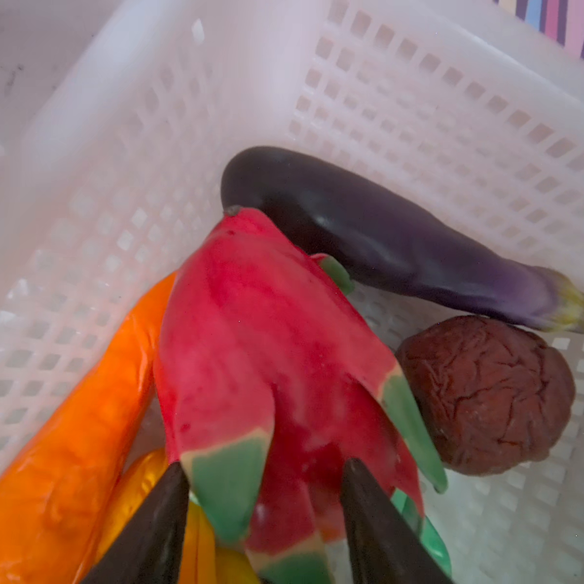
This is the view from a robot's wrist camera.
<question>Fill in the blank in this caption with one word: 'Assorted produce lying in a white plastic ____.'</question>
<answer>Basket</answer>
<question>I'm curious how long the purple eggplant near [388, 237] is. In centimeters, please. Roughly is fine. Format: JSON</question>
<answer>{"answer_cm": 18}</answer>
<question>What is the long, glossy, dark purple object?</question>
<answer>An eggplant</answer>
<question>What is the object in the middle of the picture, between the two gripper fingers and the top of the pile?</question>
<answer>A dragon fruit</answer>
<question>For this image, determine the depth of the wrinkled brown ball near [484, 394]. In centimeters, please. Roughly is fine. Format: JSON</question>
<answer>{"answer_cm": 13}</answer>
